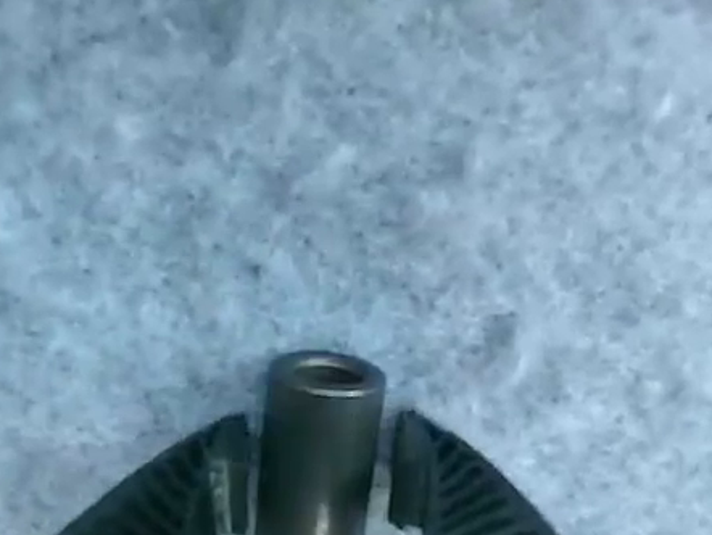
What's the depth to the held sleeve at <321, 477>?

approx. 10.8 centimeters

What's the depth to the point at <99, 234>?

approx. 11.5 centimeters

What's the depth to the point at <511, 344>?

approx. 12.1 centimeters

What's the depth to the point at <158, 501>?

approx. 9.9 centimeters

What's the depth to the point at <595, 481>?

approx. 12.7 centimeters

